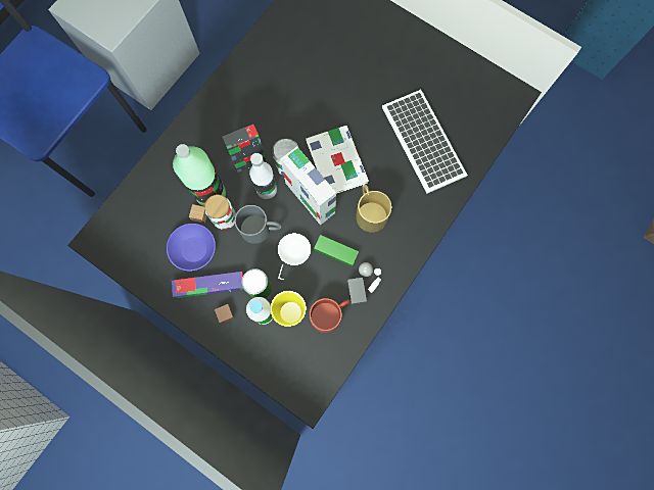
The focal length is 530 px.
- depth at the bowl near x=190, y=247: 149 centimeters
- greater camera distance (the box near x=243, y=146, the spot at x=509, y=270): the spot at x=509, y=270
- the bottle near x=260, y=310 depth value: 130 centimeters
- range to the can near x=257, y=284: 135 centimeters
- camera distance the spot at x=475, y=198 minus the spot at x=307, y=203: 94 centimeters
- the spot at x=266, y=309 depth (from camera): 133 centimeters
- farther item, the spot at x=195, y=328 vs the spot at x=611, y=39: the spot at x=611, y=39
